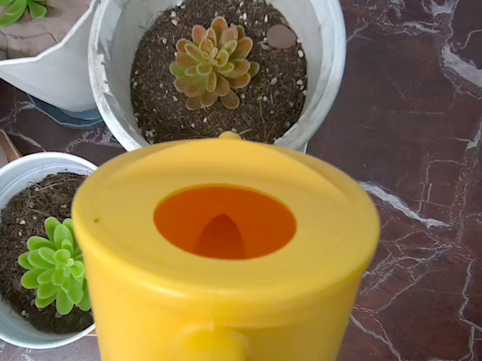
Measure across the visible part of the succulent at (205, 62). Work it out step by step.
Actual size ≈ 5.9 cm
Endpoints: (170, 64), (249, 61)
Size in the image = √((249 - 170)² + (64 - 61)²) = 79 px
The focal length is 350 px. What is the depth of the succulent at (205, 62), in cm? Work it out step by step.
Depth = focal length · actual size / size in the image = 350 · 5.9 / 79 = 26.1 cm
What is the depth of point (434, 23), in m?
0.359
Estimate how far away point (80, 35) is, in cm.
25.5
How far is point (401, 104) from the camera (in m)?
0.354
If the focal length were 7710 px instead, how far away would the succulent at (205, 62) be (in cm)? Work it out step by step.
Depth = focal length · actual size / size in the image = 7710 · 5.9 / 79 = 575.8 cm
